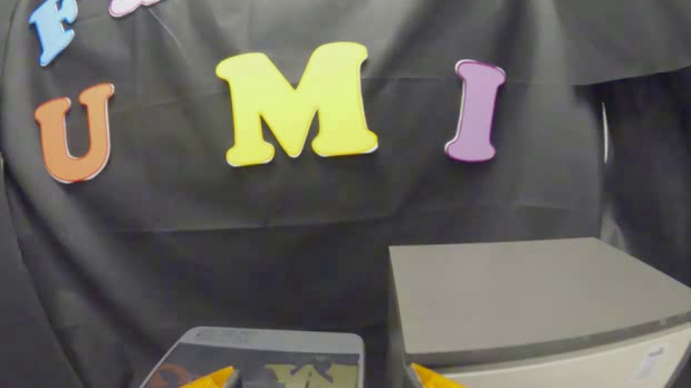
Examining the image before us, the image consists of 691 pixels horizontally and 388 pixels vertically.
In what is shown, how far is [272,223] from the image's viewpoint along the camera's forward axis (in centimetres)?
86.3

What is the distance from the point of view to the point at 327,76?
0.796 meters

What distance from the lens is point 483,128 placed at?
2.709 ft

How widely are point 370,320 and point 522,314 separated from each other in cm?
69.2

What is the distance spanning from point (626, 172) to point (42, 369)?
1854 millimetres

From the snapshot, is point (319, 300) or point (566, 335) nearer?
point (566, 335)

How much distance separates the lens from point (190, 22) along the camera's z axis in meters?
0.767

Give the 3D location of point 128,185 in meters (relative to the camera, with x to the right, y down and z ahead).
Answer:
(-0.578, -0.041, 0.842)

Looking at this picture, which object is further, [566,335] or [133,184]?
[133,184]

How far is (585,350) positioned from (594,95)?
2.680 feet

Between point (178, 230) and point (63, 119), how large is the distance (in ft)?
1.794

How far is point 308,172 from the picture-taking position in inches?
33.03

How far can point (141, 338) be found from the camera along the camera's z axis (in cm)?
94.4

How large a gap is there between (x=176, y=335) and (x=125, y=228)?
0.416 m

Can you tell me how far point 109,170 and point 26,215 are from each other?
402mm

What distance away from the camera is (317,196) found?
33.55 inches

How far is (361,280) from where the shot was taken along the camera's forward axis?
2.981 feet

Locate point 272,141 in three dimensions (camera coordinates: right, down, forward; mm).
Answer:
(-168, -145, 825)

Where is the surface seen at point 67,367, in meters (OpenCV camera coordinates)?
(-0.960, 0.650, 0.806)

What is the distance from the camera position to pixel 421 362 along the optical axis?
27.2 cm

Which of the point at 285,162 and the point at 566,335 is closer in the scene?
the point at 566,335
